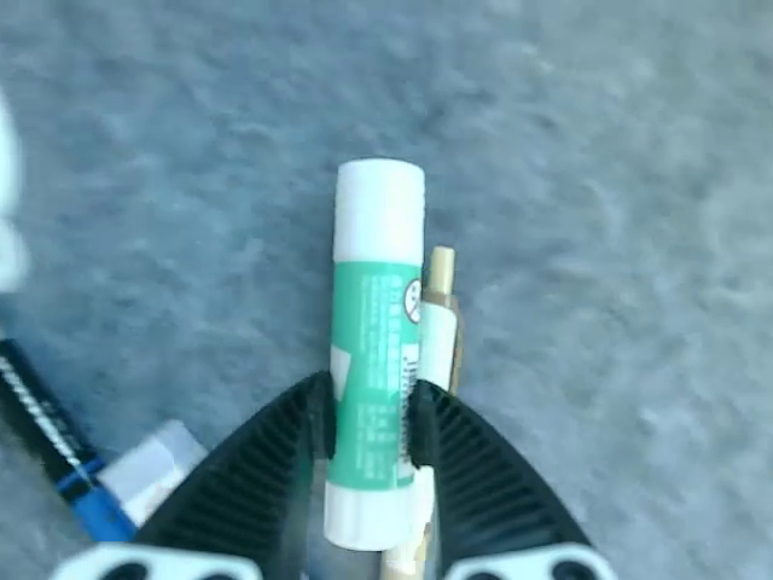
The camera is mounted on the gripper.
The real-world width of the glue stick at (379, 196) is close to 1.9 cm.
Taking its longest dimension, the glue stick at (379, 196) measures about 8.6 cm.
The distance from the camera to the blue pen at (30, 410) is 12.5 cm.
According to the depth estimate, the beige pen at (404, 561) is 13.2 cm from the camera.
